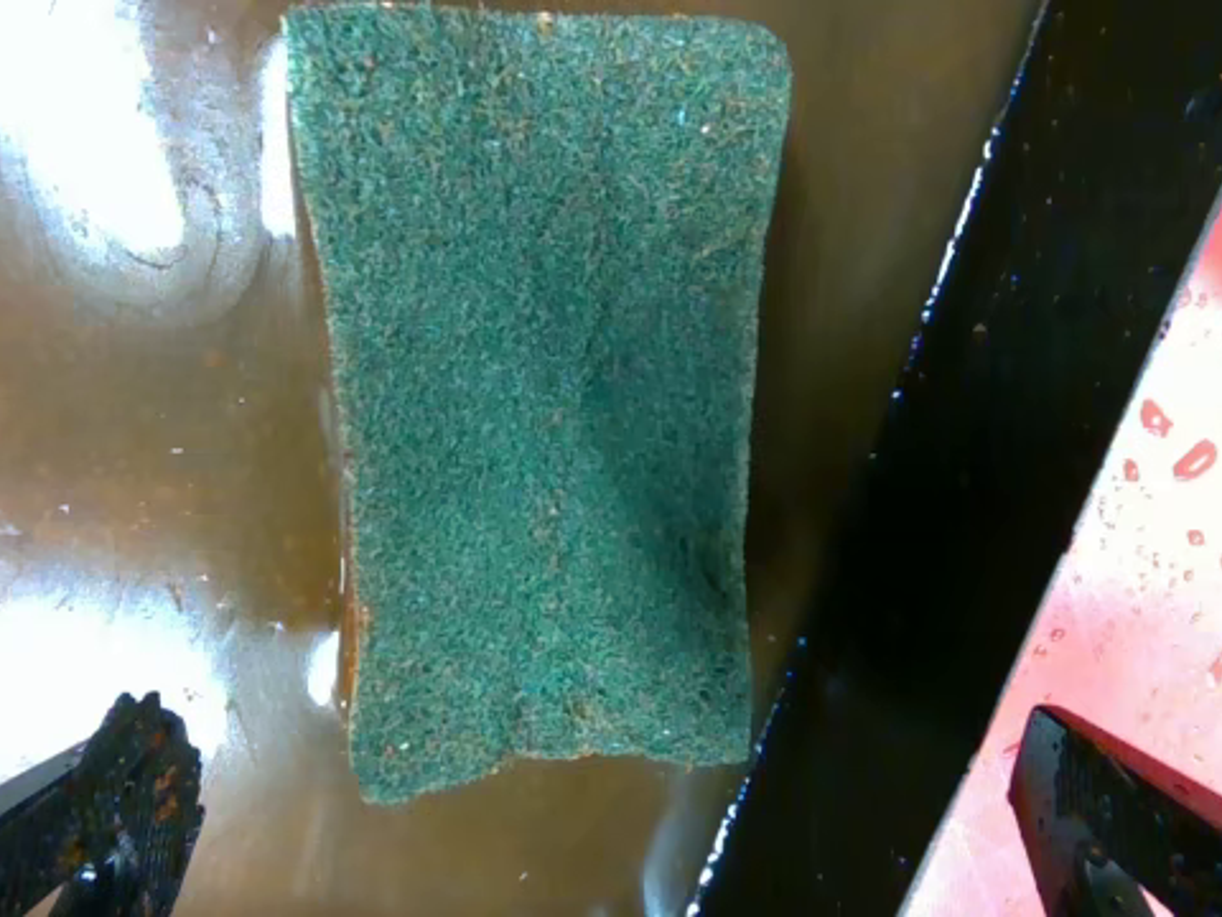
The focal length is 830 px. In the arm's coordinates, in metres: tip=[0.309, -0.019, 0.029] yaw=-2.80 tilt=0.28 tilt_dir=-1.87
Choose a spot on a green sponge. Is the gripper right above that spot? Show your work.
Green sponge: at (540, 383)
Where the gripper would land: (559, 630)
Error right in the image ≈ -0.002 m
Error up in the image ≈ 0.038 m
Image right, in the arm's axes = (cos(yaw), sin(yaw)) = (cos(-2.80), sin(-2.80)) = (-0.942, -0.335)
Image up, in the arm's axes = (-sin(yaw), cos(yaw)) = (0.335, -0.942)
Move = error right * image right + error up * image up = -0.002 * (-0.942, -0.335) + 0.038 * (0.335, -0.942) = (0.015, -0.035) m
Goal = tip + move = (0.309, -0.019) + (0.015, -0.035) = (0.324, -0.054) m
Length of the move = sqrt(0.015^2 + (-0.035)^2) = 0.038 m
Lined up (within 0.02 m)? 0.038 >= 0.02, so no
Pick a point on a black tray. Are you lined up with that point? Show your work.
Black tray: at (1011, 436)
Where the gripper would land: (559, 630)
Error right in the image ≈ 0.056 m
Error up in the image ≈ 0.034 m
Image right, in the arm's axes = (cos(yaw), sin(yaw)) = (cos(-2.80), sin(-2.80)) = (-0.942, -0.335)
Image up, in the arm's axes = (-sin(yaw), cos(yaw)) = (0.335, -0.942)
Move = error right * image right + error up * image up = 0.056 * (-0.942, -0.335) + 0.034 * (0.335, -0.942) = (-0.041, -0.051) m
Goal = tip + move = (0.309, -0.019) + (-0.041, -0.051) = (0.268, -0.070) m
Length of the move = sqrt((-0.041)^2 + (-0.051)^2) = 0.065 m
Lined up (within 0.02 m)? 0.065 >= 0.02, so no
